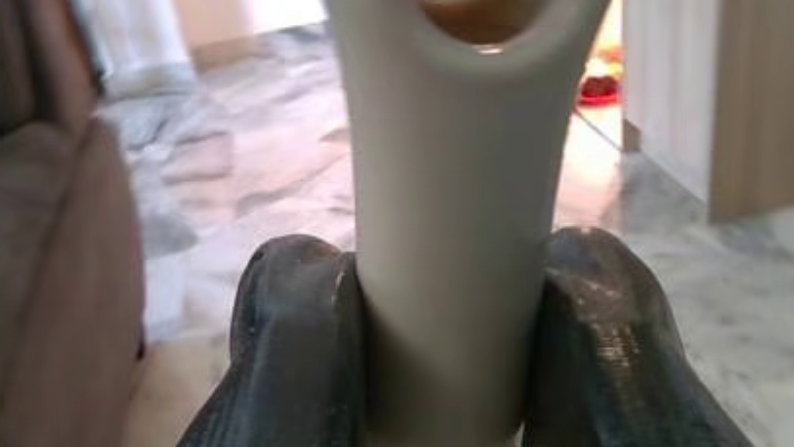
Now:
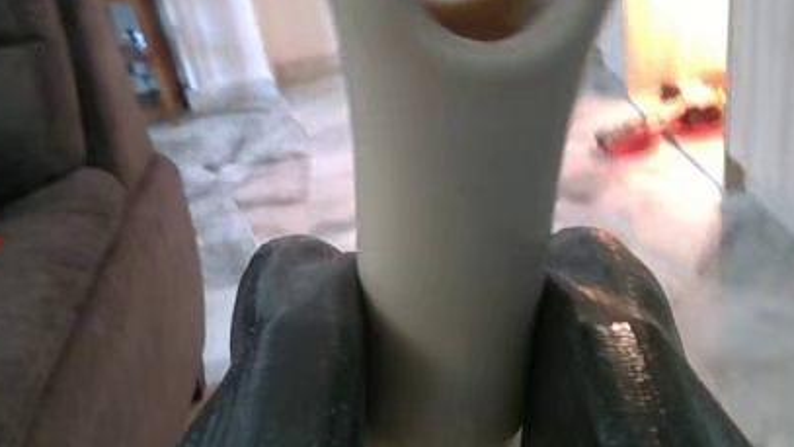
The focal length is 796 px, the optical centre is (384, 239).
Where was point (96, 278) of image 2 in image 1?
[55, 219]
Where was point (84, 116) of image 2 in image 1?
[30, 73]
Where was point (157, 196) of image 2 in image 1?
[97, 156]
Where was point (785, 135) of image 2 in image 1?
[673, 96]
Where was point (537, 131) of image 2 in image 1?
on the gripper
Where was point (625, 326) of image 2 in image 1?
on the gripper
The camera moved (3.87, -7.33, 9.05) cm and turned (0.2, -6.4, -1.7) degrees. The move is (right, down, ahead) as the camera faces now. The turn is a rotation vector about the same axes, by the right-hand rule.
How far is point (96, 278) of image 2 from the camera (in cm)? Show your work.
Same point in image 1: (55, 219)
Lens distortion: small
Without the rotation = (55, 219) rotated by (-0.2, 6.4, 1.7) degrees = (156, 214)
Shift in y = 214 − 278 = -64 px
Pixels from centre = 214 − 239 = -25 px
Depth = (focal length × move down − pixels from centre × move ahead) ÷ shift = (796 × (-7.33) − (-25) × 9.05) ÷ (-64) = (-5834.68 − (-226.25)) ÷ (-64) = -5608.43 ÷ (-64) = 87.6 cm
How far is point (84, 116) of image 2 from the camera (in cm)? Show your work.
Same point in image 1: (30, 73)
Lens distortion: small
Without the rotation = (30, 73) rotated by (-0.2, 6.4, 1.7) degrees = (137, 74)
Shift in x = 137 − 84 = 53 px
Pixels from centre = 137 − 384 = -247 px
Depth = (focal length × move right − pixels from centre × move ahead) ÷ shift = (796 × 3.87 − (-247) × 9.05) ÷ 53 = (3080.52 − (-2235.35)) ÷ 53 = 5315.87 ÷ 53 = 100.3 cm
